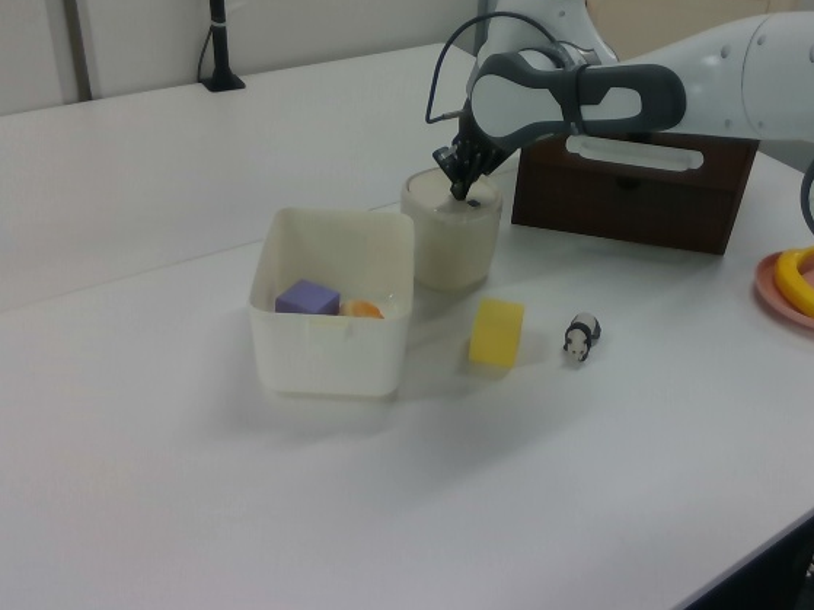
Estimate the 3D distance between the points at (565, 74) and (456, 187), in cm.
38.2
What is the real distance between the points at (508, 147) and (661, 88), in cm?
20.3
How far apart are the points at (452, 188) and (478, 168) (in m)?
0.056
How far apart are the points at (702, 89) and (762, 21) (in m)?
0.075
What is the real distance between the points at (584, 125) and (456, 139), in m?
0.310
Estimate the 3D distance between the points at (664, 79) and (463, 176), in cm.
44.1
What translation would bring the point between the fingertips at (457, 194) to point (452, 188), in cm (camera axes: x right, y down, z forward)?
-0.8, -0.7, -1.5
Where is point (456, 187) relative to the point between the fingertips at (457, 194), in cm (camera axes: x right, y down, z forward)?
-0.2, -0.8, -2.8
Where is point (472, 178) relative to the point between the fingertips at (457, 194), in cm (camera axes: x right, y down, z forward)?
2.0, -1.9, -3.5
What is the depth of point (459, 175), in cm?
118.0
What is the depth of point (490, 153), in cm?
115.6
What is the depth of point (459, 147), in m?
1.125
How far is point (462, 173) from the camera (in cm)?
118.4
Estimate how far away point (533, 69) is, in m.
0.889
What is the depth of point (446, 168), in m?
1.138
